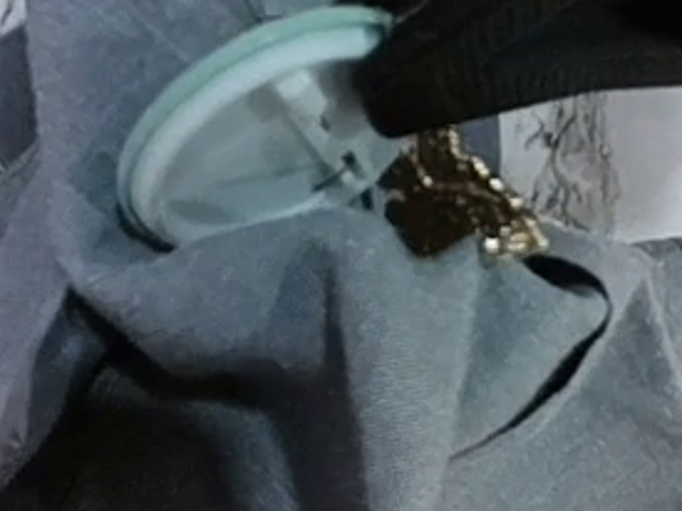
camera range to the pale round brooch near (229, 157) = 4 inches
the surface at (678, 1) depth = 4 inches
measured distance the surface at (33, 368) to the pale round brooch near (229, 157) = 2 inches
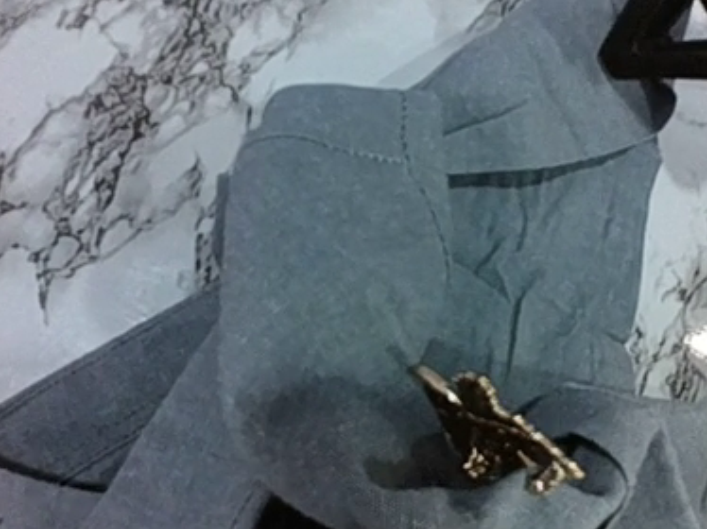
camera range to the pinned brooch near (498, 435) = 4 inches
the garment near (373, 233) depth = 6 inches
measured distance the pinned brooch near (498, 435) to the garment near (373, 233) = 2 inches
